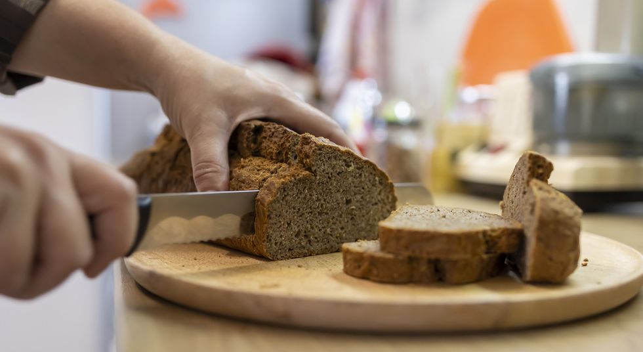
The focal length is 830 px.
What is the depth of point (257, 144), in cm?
72.3
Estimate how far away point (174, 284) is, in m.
0.556
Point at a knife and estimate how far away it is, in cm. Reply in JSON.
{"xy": [215, 215], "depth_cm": 60.7}
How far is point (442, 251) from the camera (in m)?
0.558
